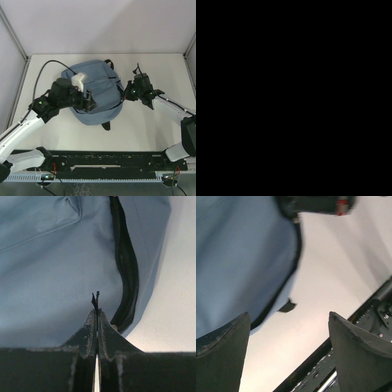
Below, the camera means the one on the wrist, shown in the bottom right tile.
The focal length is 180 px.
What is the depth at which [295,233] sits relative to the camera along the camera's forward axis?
312 millimetres

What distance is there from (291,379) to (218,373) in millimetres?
336

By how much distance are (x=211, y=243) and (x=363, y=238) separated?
40.2cm

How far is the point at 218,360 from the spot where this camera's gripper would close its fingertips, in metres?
0.08

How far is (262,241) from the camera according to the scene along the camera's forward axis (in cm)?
29.8

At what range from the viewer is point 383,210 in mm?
536

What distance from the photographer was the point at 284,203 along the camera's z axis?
0.31 metres

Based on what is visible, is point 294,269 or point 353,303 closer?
point 294,269

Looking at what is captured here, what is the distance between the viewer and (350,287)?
0.46m

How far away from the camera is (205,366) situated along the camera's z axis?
0.218 ft

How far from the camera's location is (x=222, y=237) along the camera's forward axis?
26.5cm

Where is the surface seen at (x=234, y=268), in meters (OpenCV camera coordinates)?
(-0.093, -0.039, 0.272)

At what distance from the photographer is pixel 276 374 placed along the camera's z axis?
36.6cm

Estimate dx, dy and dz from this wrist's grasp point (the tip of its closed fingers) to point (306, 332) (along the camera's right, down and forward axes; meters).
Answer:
(0.031, 0.069, 0.252)

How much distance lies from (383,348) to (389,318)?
486 millimetres

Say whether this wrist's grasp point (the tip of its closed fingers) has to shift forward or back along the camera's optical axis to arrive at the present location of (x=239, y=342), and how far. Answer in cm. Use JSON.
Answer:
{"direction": "back", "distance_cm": 4.0}

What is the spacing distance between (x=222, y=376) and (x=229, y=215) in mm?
260

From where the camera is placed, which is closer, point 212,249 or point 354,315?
point 212,249

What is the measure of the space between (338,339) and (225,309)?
20.0cm

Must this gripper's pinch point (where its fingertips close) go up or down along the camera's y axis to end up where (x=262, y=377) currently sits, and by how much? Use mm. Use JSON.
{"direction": "down", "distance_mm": 151}

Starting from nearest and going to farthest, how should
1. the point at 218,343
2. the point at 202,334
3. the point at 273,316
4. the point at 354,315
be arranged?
the point at 218,343 → the point at 202,334 → the point at 273,316 → the point at 354,315

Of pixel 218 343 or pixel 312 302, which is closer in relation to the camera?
pixel 218 343

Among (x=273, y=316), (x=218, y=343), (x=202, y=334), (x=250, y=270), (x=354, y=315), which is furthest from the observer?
(x=354, y=315)

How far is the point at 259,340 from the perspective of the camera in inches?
14.07

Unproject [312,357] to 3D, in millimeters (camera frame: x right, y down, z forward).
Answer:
(42, 147, 402)

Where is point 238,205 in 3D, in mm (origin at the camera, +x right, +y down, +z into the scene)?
(-90, -143, 282)
